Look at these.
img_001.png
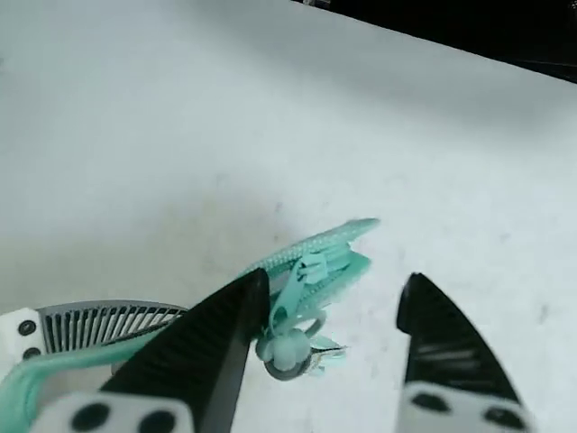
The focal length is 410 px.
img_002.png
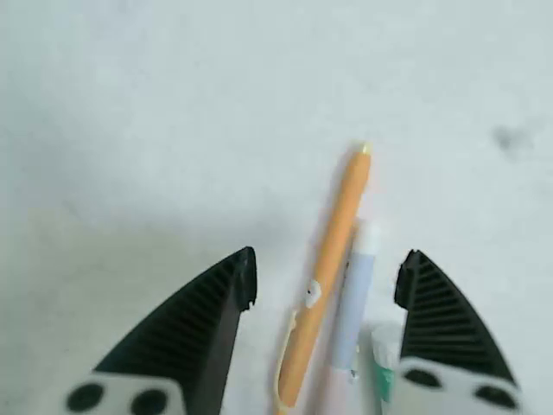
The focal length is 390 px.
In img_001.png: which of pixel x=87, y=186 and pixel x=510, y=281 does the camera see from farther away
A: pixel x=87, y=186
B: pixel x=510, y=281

A

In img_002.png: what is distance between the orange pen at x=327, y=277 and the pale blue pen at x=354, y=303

1.8 centimetres

